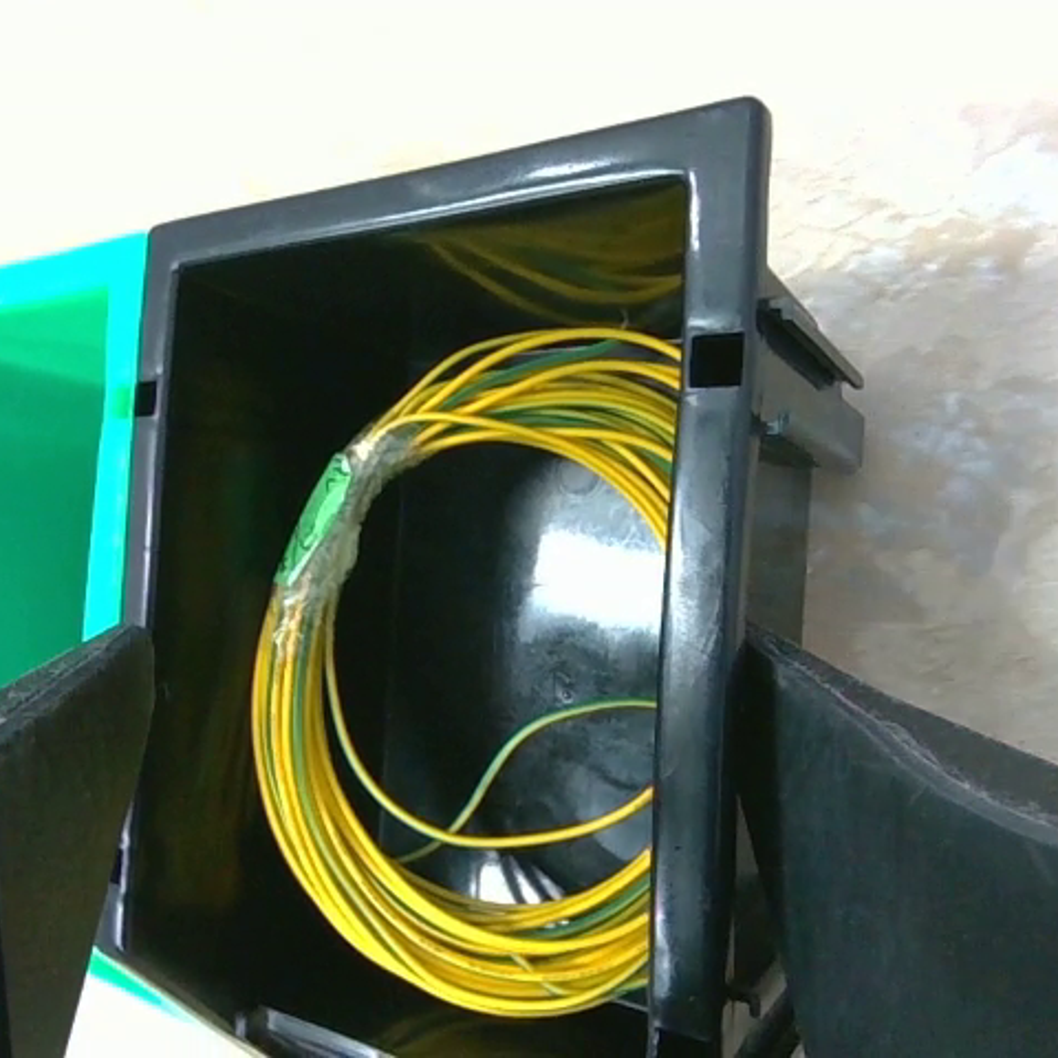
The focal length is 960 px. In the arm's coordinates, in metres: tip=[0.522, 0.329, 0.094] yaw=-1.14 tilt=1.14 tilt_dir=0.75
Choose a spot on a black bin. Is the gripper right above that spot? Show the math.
Black bin: at (519, 607)
Where the gripper would land: (616, 652)
Error right in the image ≈ -0.024 m
Error up in the image ≈ 0.011 m
Image right, in the arm's axes = (cos(yaw), sin(yaw)) = (cos(-1.14), sin(-1.14)) = (0.418, -0.909)
Image up, in the arm's axes = (-sin(yaw), cos(yaw)) = (0.909, 0.418)
Move = error right × image right + error up × image up = -0.024 × (0.418, -0.909) + 0.011 × (0.909, 0.418) = (0.000, 0.026) m
Goal = tip + move = (0.522, 0.329) + (0.000, 0.026) = (0.522, 0.355) m
Distance to move = √(0.000² + 0.026²) = 0.026 m
Lined up (within 0.02 m)? 0.026 ≥ 0.02, so no
